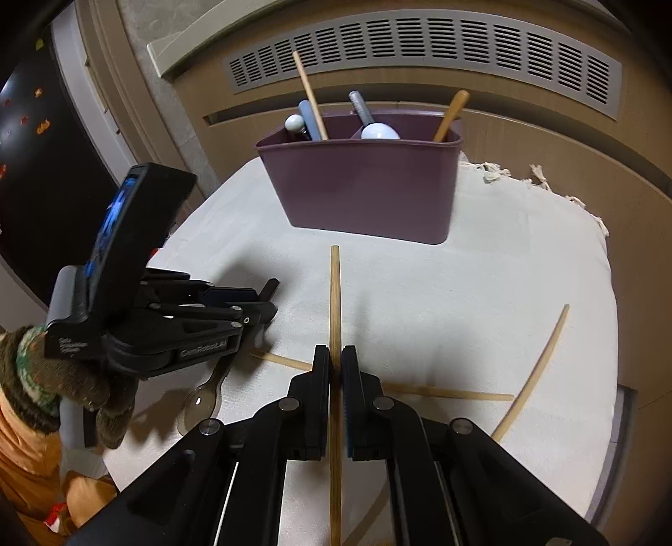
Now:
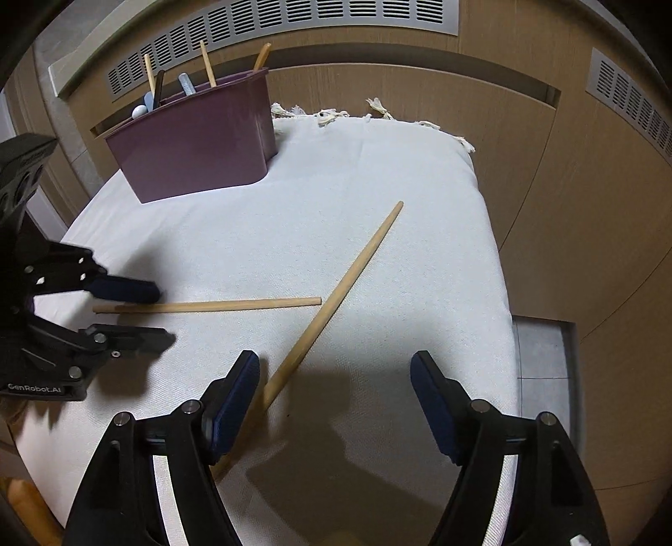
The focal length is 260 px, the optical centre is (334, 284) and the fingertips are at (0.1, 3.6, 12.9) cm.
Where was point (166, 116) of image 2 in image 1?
[350, 150]
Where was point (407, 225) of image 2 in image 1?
[572, 331]
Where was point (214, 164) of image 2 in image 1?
[401, 217]
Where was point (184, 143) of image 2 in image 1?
[371, 186]
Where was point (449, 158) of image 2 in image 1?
[594, 248]
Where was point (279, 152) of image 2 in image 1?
[454, 208]
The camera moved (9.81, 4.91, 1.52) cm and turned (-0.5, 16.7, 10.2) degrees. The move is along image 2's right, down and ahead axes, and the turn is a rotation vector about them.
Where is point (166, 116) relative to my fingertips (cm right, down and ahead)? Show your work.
In image 1: (350, 150)
Lens distortion: too large to triangulate
Depth by eye: about 15.9 cm
Right of the camera: about -15.2 cm
Down from the camera: about -15.2 cm
From the fingertips = (right, down, depth) - fingertips = (-15.2, -15.2, 15.9) - (0.1, 3.6, 12.9) = (-15.3, -18.8, 3.0) cm
Between the fingers? no
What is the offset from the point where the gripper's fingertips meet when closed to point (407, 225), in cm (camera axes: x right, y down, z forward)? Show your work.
In image 1: (572, 331)
Lens distortion: large, but it mostly cancels out here
Corrected for the turn = (572, 331) rotated by (0.5, -16.7, -10.2) degrees = (463, 291)
Parallax in y = 291 - 225 = 66 px
Pixels from centre = 291 - 284 = 7 px
Depth = (focal length * move down - pixels from centre * move ahead) / parallax = (260 * 4.91 - 7 * 1.52) / 66 = (1276.6 - 10.64) / 66 = 1265.96 / 66 = 19.2 cm
Right of the camera: about 5.7 cm
Down from the camera: about -4.6 cm
From the fingertips = (right, down, depth) - fingertips = (5.7, -4.6, 19.2) - (0.1, 3.6, 12.9) = (5.6, -8.2, 6.3) cm
Between the fingers? no
